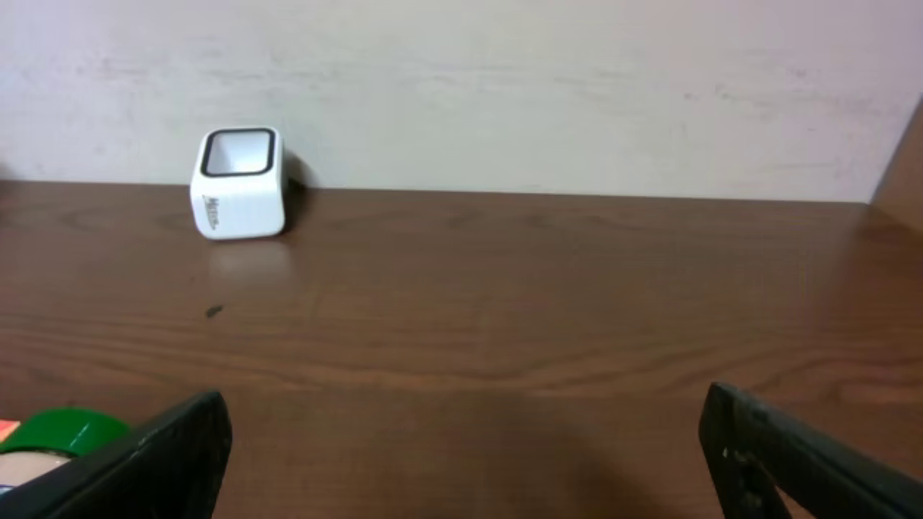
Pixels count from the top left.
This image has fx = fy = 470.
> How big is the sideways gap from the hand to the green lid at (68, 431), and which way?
Left: 17.6 centimetres.
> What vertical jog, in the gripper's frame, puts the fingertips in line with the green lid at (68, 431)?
Down: 8.7 centimetres.
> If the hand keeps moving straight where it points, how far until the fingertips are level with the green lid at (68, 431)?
8.4 centimetres.
